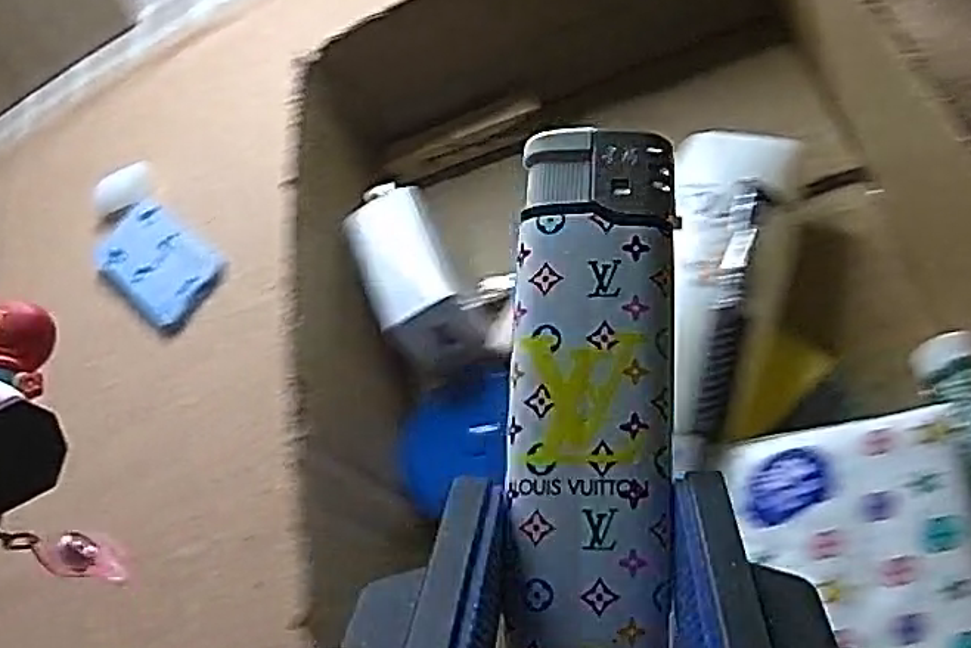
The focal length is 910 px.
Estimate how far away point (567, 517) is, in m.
0.116
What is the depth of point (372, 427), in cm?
24.6
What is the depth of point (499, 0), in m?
0.299
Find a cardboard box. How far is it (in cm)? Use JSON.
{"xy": [682, 12], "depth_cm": 31.2}
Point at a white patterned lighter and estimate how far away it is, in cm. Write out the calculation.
Pixel: (599, 198)
Edge pixels: (510, 406), (671, 409)
Apparent size = sqrt((671 - 510)**2 + (409 - 406)**2) = 161 px
Real size ~ 2.2 cm
Depth = focal length * real size / apparent size = 910 * 2.2 / 161 = 12.4 cm
